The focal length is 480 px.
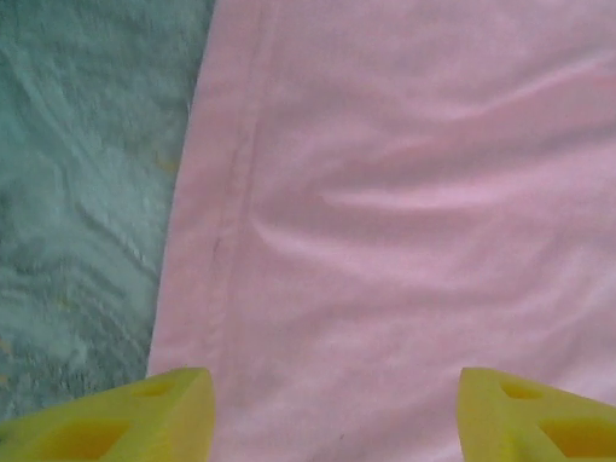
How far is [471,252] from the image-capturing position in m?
0.19

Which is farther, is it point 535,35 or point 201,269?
point 535,35

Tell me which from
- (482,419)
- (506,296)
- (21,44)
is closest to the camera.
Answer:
(482,419)

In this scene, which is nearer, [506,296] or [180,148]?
[180,148]

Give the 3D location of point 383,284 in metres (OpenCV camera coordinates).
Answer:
(0.029, 0.020, 0.180)

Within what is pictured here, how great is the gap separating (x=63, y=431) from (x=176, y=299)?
9.2 cm

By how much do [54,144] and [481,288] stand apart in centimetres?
16.4

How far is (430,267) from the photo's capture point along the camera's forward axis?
185 mm

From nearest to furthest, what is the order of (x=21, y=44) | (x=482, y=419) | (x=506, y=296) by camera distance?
(x=482, y=419), (x=21, y=44), (x=506, y=296)

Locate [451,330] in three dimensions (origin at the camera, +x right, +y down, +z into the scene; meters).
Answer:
(0.057, 0.039, 0.187)

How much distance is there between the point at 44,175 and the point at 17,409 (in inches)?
2.86

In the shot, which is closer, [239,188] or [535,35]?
[239,188]

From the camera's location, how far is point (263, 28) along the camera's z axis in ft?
0.56

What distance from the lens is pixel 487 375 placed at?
0.08m

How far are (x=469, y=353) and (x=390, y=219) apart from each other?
0.06 meters

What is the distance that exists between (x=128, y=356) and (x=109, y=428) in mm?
91

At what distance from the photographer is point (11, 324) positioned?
0.15 m

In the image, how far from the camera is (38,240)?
0.500 feet

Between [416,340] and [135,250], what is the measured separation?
0.11 m

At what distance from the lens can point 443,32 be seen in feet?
0.62

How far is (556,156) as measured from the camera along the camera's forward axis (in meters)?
0.20

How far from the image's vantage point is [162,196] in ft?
0.53

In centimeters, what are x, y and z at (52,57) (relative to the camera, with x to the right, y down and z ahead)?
(-8.3, -5.6, 15.4)
